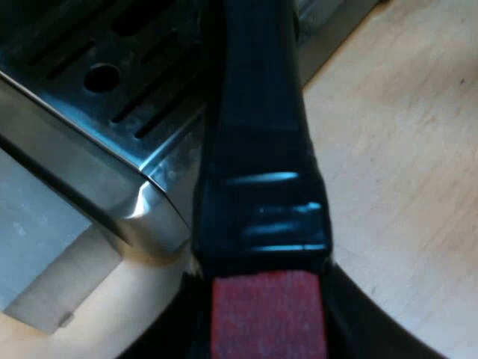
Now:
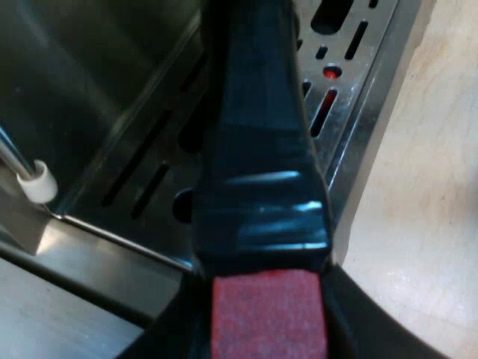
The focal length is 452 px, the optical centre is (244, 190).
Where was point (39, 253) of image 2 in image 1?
out of view
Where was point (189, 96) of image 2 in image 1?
out of view
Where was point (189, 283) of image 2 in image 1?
on the gripper
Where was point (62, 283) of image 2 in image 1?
out of view
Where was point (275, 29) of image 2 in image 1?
moved
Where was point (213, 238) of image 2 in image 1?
moved
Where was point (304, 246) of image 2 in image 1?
moved
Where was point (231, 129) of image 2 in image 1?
moved
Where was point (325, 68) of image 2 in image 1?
out of view
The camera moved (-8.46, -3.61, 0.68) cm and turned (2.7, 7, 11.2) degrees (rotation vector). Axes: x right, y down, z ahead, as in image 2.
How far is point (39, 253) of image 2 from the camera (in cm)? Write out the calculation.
In image 1: out of view, so can't triangulate
Depth by eye ≈ 21.3 cm
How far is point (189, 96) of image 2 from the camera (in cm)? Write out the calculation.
In image 1: out of view, so can't triangulate
Depth by eye ≈ 25.5 cm
